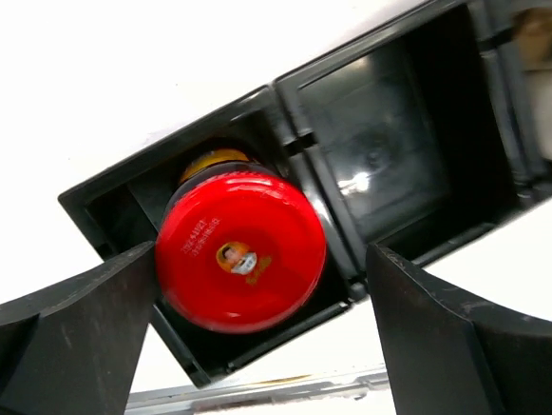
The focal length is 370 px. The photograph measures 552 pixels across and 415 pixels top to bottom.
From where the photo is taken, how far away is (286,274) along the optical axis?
0.150 m

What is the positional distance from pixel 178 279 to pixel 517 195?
21.1 cm

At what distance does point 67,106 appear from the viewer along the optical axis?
24.2 cm

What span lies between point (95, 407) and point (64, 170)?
0.649 feet

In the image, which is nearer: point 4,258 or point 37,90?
point 37,90

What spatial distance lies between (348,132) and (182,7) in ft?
0.460

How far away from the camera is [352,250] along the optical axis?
22.0cm

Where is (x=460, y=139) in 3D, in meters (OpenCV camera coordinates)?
(0.128, -0.047, 0.257)

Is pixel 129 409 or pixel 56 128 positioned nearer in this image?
pixel 56 128

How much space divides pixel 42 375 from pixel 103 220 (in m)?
0.129

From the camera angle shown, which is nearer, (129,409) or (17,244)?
(17,244)

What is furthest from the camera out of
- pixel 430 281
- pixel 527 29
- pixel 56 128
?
pixel 56 128

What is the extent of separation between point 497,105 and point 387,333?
0.160m

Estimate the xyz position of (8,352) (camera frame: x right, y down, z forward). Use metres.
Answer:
(-0.049, 0.026, 0.067)

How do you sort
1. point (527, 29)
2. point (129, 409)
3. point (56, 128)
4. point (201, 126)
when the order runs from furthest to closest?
point (129, 409) > point (56, 128) > point (527, 29) > point (201, 126)

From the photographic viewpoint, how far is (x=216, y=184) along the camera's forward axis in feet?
0.444

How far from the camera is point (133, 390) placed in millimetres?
312

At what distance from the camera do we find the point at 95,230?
0.620ft

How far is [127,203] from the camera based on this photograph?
242 millimetres

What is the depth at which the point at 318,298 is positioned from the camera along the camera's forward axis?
281mm

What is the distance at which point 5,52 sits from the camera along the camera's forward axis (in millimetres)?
227

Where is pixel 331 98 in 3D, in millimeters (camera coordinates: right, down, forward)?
(40, -78, 268)

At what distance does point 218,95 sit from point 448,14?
14.8 centimetres
